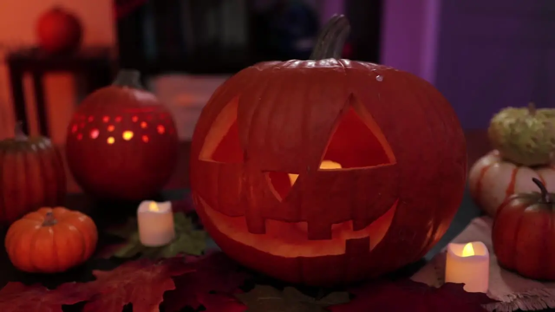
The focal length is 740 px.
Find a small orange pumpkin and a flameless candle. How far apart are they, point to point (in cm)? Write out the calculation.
Small orange pumpkin: at (51, 240), depth ≈ 73.9 cm
Flameless candle: at (468, 266), depth ≈ 67.4 cm
Offset across the image ≈ 40.2 cm
Depth offset = 73.9 - 67.4 = 6.5 cm
Distance = √(offset across the image² + depth offset²) = √(40.2² + 6.5²) = 40.7 cm
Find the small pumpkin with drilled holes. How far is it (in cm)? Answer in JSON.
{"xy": [122, 141], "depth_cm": 91.3}
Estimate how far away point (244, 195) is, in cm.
68.4
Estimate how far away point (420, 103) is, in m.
0.703
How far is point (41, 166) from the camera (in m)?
0.862
